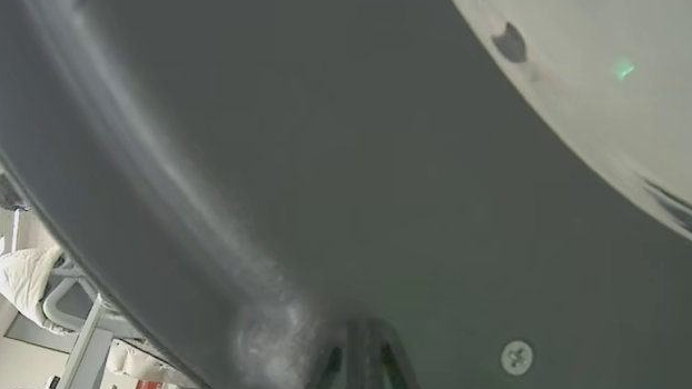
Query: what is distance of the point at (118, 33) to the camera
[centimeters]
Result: About 8.6 cm.
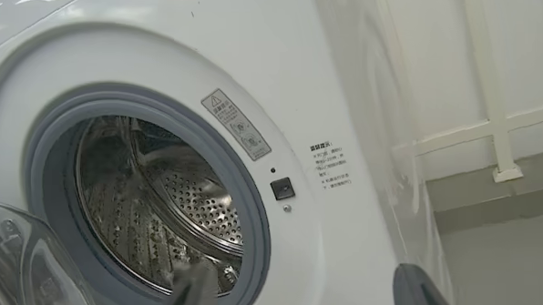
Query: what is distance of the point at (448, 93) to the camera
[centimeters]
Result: About 118.5 cm.
